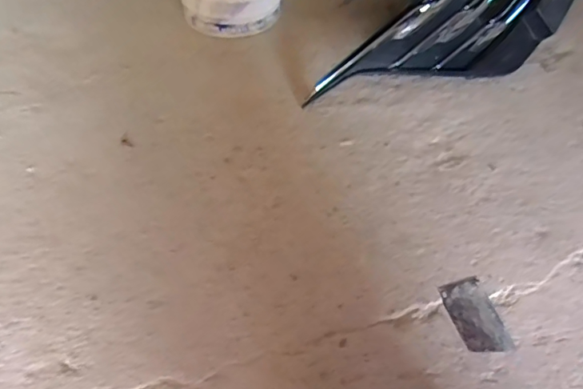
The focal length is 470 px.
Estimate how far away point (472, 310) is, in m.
0.761
